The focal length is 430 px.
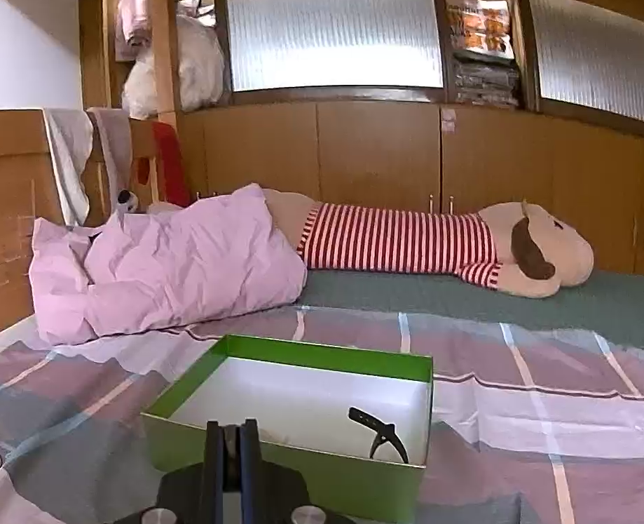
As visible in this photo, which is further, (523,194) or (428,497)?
(523,194)

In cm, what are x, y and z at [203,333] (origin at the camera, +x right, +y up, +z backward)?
(-20.7, -12.5, -73.1)

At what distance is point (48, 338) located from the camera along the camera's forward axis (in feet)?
2.115

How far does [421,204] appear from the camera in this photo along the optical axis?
4.343 feet

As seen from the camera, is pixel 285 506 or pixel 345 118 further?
pixel 345 118

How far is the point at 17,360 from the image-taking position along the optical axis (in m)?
0.589

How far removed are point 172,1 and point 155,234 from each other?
0.956 meters

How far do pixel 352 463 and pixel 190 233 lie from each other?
638mm

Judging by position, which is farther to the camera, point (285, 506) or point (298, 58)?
point (298, 58)

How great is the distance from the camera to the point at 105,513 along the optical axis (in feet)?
1.031

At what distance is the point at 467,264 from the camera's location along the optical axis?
106.1cm

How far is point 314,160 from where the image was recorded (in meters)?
1.343

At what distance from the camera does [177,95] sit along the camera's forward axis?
129.6 cm

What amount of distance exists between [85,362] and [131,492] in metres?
0.327

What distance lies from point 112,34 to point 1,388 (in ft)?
4.507

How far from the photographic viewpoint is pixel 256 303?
2.674 ft

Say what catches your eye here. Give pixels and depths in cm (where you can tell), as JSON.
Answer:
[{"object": "green box", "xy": [315, 482]}, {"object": "black hair clip", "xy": [381, 431], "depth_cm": 35.5}]

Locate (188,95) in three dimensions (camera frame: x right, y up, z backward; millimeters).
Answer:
(-417, 569, -1319)
